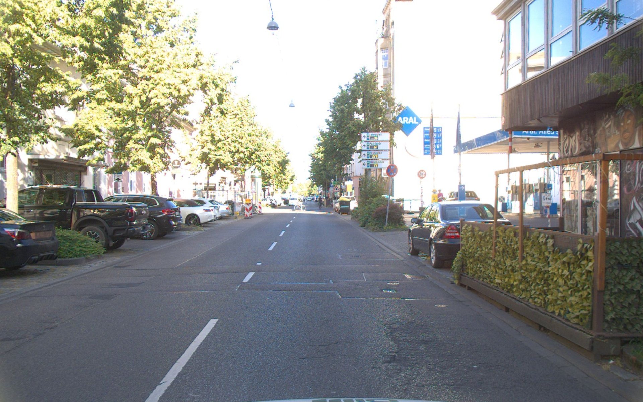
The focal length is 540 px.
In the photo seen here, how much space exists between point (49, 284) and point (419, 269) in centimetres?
753

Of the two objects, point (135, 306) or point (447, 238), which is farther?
point (447, 238)

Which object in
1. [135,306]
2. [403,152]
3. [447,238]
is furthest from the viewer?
[403,152]

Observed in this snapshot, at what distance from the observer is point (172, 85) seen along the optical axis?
21.2m

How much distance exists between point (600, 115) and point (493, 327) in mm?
9694

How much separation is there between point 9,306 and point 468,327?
21.9 feet

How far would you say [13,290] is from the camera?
9.52m

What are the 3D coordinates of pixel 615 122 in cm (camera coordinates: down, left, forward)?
(-179, -720, 1348)

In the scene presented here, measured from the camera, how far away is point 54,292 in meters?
9.38

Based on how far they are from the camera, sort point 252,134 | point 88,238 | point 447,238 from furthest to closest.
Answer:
1. point 252,134
2. point 88,238
3. point 447,238

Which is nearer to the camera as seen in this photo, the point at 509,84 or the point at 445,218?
the point at 445,218

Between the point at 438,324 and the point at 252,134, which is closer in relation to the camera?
the point at 438,324

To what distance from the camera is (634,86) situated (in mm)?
9758

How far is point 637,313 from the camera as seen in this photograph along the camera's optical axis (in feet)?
17.0

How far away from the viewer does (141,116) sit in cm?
2751

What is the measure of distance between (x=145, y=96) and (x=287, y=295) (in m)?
16.8

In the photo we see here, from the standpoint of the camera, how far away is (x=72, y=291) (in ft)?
30.8

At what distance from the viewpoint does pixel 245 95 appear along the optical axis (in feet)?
174

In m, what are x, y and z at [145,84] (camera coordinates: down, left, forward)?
(-4.51, 7.61, 22.70)

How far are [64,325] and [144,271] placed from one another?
17.6 ft

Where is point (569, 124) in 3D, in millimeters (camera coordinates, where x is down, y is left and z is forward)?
(-2060, -7140, 15884)

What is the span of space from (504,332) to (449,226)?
5061 mm

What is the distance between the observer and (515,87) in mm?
16965
